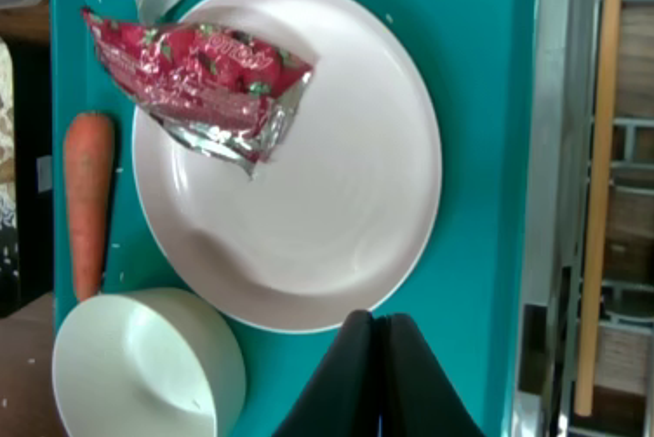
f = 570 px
Question: tcp to the red shiny wrapper at (214, 82) along the approach axis, how far
(A) 9.8 centimetres (B) 20.3 centimetres
Answer: (B) 20.3 centimetres

Question: Estimate the straight-line distance from the gripper tips to the orange carrot at (91, 134).
(A) 30.6 centimetres (B) 17.1 centimetres
Answer: (A) 30.6 centimetres

Question: Determine whether the gripper is lined up with the red shiny wrapper at (214, 82) to a tolerance of 4.5 centimetres.
(A) Yes (B) No
Answer: (B) No

